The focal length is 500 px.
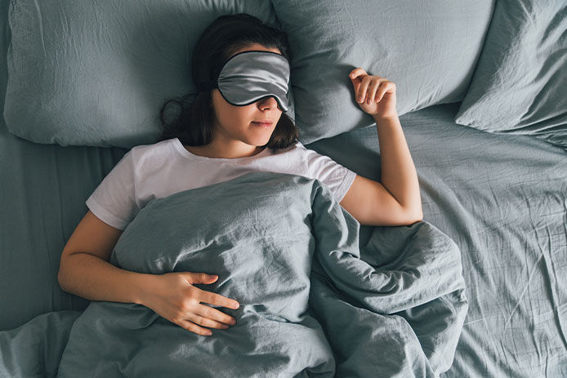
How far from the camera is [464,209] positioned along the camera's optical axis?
4.04 ft

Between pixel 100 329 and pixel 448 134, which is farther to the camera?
pixel 448 134

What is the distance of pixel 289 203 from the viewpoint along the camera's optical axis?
958 millimetres

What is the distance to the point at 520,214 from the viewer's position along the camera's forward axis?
1.25 m

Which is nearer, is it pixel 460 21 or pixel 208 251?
pixel 208 251

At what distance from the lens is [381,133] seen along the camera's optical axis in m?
1.16

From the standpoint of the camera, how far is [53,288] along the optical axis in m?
1.05

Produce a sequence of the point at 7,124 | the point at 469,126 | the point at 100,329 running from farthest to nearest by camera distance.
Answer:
the point at 469,126, the point at 7,124, the point at 100,329

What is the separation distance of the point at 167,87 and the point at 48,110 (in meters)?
0.25

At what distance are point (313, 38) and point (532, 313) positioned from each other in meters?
0.82

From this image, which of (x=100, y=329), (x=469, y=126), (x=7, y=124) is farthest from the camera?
(x=469, y=126)

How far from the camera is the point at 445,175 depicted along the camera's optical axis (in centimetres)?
125

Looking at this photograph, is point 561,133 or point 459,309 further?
point 561,133

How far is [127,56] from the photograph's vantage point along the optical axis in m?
1.05

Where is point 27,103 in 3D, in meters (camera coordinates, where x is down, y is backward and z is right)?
(-0.18, -1.04, -0.54)

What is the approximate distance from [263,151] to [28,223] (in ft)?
1.78

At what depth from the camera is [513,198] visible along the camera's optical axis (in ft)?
4.14

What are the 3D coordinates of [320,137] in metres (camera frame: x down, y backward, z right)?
(-0.12, -1.20, 0.09)

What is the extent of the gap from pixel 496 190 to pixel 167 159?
817 millimetres

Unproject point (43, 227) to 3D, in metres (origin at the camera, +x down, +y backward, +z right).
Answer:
(0.08, -1.09, -0.53)

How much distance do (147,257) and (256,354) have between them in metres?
0.27

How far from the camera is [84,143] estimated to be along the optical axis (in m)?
1.11

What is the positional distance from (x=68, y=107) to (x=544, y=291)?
3.86 ft
